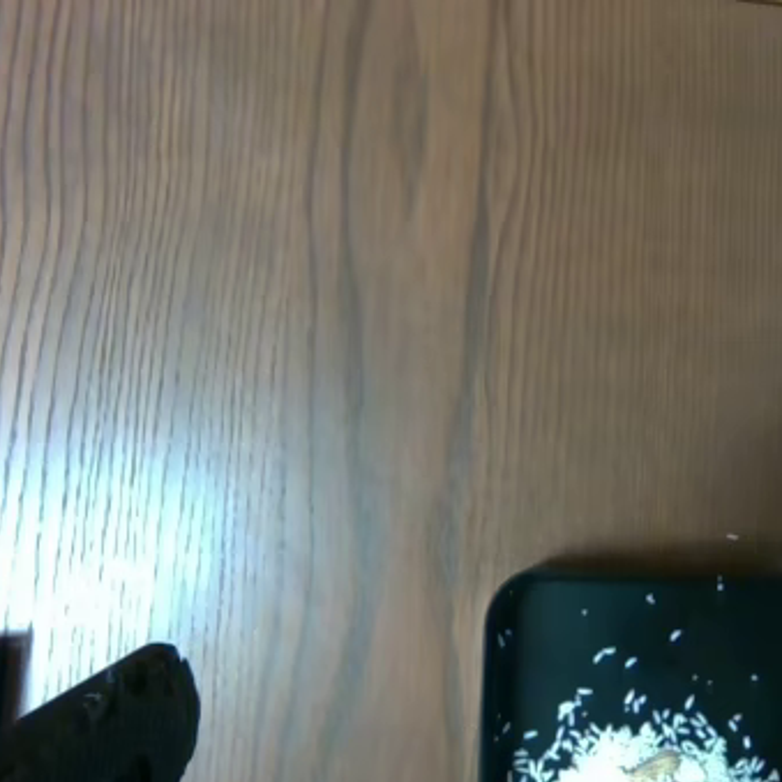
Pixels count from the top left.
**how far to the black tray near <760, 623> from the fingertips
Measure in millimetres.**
~311 millimetres

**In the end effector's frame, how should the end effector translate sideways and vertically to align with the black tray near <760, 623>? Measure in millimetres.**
128 millimetres right; 182 millimetres down

